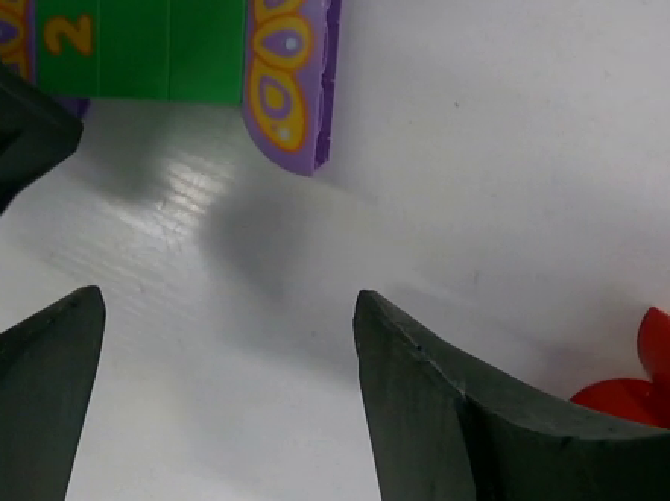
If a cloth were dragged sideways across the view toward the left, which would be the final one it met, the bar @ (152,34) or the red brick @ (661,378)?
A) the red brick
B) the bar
B
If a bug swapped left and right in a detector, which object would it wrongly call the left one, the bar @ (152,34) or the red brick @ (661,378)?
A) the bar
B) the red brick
B
